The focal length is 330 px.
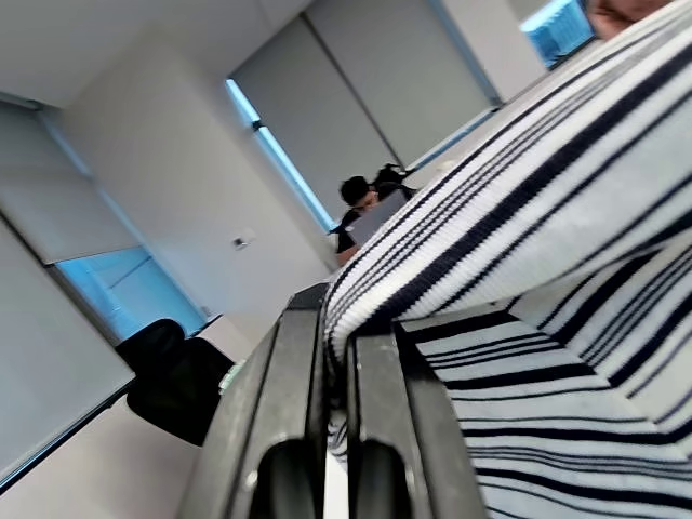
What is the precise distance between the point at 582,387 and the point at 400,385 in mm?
57

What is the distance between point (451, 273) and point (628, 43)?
0.061 m

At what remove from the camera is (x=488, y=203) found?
2.76 inches

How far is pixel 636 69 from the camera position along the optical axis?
0.062 meters

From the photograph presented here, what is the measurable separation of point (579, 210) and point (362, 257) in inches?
1.85

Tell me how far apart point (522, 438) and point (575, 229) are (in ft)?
0.209

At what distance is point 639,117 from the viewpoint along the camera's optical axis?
0.197 feet

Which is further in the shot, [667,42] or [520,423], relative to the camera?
[520,423]

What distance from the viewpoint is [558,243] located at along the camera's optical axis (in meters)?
0.066

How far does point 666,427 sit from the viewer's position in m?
0.078

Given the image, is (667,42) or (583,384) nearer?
(667,42)

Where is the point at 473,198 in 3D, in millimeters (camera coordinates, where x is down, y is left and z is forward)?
(-17, -27, 73)

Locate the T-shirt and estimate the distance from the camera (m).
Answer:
(561, 215), 0.065 m

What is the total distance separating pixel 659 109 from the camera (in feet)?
0.193

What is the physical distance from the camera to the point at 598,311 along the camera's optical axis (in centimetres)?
8.0

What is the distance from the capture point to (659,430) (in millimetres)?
79

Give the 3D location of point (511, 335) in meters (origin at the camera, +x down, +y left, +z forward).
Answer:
(0.016, -0.044, 0.088)
